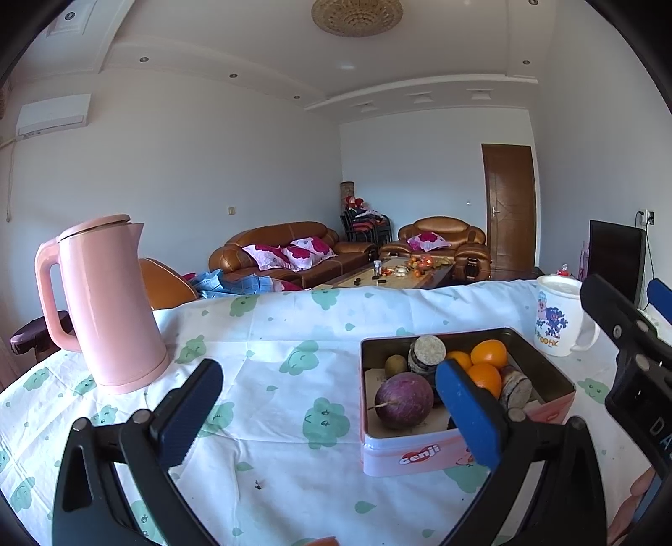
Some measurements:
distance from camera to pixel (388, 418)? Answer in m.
Around 0.19 m.
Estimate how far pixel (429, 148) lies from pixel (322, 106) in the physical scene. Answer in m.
Around 1.93 m.
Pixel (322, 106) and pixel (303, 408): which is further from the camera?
Pixel (322, 106).
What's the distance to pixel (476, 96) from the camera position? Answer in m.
Around 2.63 m.
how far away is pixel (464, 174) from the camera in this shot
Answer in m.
Around 3.53 m.
